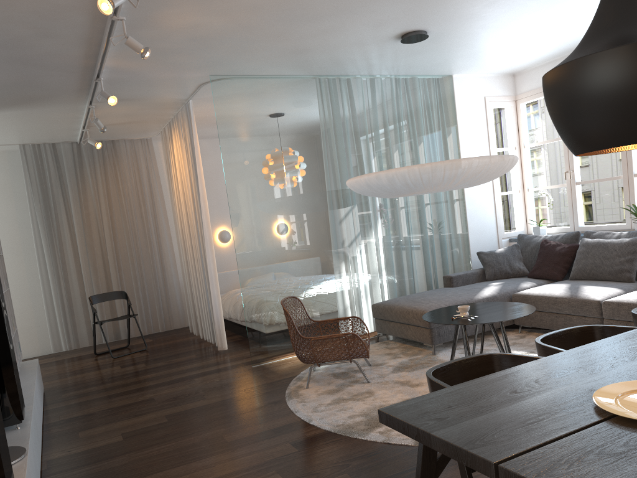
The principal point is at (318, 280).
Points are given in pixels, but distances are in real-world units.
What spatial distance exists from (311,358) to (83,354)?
13.8 feet

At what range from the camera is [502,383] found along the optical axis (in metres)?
1.93

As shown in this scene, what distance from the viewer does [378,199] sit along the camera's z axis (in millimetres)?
5952

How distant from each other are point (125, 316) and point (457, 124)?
470cm

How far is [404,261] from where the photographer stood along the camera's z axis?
6.13m

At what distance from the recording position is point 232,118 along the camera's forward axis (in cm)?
521

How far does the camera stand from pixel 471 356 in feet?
7.71

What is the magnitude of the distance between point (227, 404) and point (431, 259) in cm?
307

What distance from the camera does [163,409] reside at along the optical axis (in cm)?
439

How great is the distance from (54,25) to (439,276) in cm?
448

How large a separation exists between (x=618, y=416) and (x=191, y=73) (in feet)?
14.9

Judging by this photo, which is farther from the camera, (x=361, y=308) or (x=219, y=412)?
(x=361, y=308)

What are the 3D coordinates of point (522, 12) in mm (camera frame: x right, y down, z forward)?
(1663, -2182, 4476)

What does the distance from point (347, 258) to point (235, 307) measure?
1.73 meters

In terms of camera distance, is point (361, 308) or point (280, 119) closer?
point (280, 119)

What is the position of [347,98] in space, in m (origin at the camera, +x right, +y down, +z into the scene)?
(0.30, -1.89, 5.74)

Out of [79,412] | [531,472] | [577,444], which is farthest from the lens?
[79,412]

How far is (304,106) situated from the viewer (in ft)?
18.1

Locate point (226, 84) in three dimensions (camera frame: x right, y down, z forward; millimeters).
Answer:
(-863, -1836, 5171)

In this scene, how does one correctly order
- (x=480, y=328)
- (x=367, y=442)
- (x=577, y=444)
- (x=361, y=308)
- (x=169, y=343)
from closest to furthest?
(x=577, y=444), (x=367, y=442), (x=480, y=328), (x=361, y=308), (x=169, y=343)

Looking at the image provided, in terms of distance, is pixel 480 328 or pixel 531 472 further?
pixel 480 328

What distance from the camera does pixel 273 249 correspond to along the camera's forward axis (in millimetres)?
5442

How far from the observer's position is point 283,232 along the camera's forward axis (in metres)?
5.48
